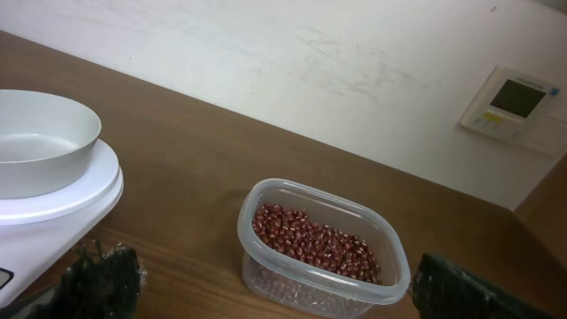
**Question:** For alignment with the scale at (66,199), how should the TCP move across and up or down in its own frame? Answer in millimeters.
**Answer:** left: 186 / down: 63

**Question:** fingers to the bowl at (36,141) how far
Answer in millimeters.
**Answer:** 319

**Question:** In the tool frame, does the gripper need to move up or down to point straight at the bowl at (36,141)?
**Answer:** down

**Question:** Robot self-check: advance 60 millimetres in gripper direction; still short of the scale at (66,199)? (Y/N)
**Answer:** Y

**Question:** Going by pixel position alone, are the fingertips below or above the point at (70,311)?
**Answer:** above

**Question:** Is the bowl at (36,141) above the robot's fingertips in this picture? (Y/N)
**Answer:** Y

